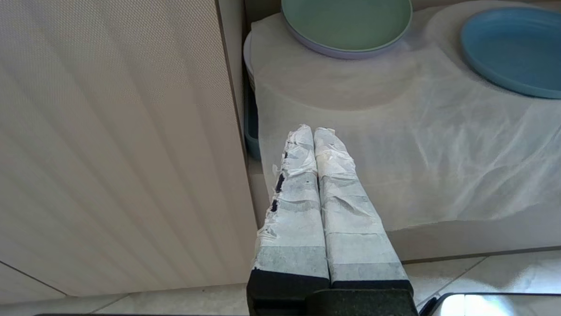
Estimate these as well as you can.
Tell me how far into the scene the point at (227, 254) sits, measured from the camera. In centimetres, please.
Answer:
54.9 cm
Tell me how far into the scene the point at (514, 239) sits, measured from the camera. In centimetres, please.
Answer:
64.9 cm
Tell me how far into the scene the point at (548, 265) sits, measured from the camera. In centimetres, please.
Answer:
71.1 cm
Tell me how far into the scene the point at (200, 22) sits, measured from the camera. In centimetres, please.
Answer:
21.6 cm
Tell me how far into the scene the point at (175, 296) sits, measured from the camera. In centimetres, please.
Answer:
73.2 cm
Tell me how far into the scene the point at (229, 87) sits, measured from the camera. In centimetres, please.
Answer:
26.1 cm
